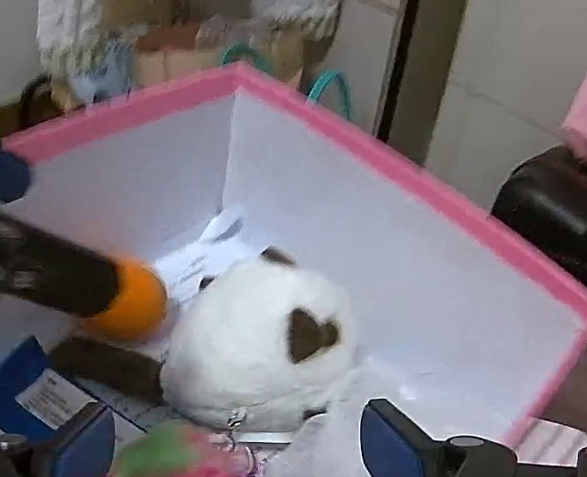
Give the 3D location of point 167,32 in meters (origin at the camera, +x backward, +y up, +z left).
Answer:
(-1.164, 0.410, 0.241)

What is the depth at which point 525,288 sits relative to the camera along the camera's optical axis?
229 mm

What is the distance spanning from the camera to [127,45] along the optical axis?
3.660 feet

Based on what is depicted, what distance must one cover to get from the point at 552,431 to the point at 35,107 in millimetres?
1577

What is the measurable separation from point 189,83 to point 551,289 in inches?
7.14

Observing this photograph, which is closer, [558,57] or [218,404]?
[218,404]

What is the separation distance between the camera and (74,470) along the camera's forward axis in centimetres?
10.1

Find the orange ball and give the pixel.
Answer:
(128, 307)

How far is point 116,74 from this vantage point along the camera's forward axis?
121.1 cm

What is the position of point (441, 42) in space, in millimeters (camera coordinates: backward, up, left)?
(-1026, 342, -262)

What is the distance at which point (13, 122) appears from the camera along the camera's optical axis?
1.544 meters

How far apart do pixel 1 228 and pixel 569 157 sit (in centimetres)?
83.2

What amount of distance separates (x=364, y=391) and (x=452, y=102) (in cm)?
86.1

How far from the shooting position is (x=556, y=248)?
74.6 centimetres

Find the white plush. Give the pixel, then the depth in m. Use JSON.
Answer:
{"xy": [268, 344], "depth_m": 0.227}

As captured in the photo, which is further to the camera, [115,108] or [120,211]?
[120,211]

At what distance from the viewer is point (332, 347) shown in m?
0.231

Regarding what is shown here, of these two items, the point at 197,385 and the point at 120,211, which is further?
the point at 120,211

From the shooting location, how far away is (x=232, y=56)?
3.471ft
